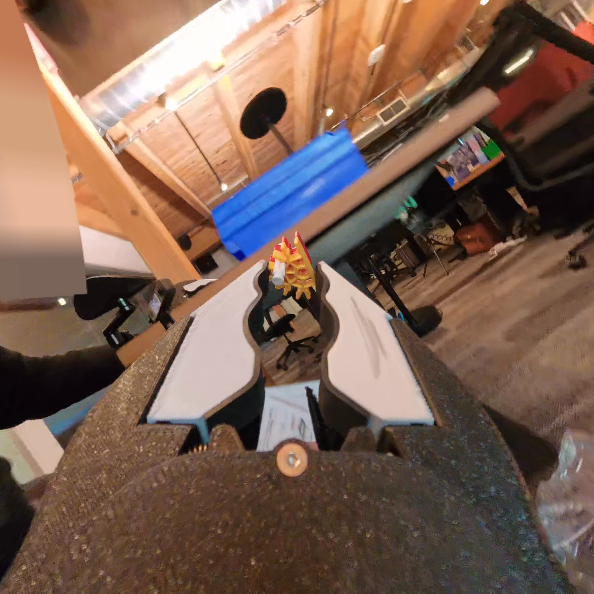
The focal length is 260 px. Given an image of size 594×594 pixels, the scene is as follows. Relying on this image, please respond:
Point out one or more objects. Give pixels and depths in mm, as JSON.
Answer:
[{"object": "blue bin", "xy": [287, 189], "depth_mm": 439}, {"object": "small toy assembly", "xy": [294, 270], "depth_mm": 139}, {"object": "black sleeve", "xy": [43, 382], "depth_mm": 474}, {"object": "printed sheet", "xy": [287, 423], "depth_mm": 407}]

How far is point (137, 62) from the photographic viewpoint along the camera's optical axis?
1.832m

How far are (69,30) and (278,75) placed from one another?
271.2cm

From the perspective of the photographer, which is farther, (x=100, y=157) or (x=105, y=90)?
(x=105, y=90)

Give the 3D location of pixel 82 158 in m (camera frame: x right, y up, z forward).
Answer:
(-1.250, 0.807, 1.506)

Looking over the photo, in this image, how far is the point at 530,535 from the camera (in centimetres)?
4.6

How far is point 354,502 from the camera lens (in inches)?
1.83

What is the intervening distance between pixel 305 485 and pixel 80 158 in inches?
82.82

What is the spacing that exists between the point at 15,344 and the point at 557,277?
3638 mm

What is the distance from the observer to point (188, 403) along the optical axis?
2.59 inches

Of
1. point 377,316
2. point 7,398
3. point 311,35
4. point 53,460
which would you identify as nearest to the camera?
point 377,316

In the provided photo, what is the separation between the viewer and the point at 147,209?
1.580 m

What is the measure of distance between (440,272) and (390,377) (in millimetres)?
3196

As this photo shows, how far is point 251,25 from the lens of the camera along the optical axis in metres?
2.020

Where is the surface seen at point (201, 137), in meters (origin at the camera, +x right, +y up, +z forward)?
(-1.422, 2.385, 3.851)

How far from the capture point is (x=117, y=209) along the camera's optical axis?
1523 mm

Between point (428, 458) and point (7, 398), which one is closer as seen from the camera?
point (428, 458)

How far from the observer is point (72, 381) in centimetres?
50.4
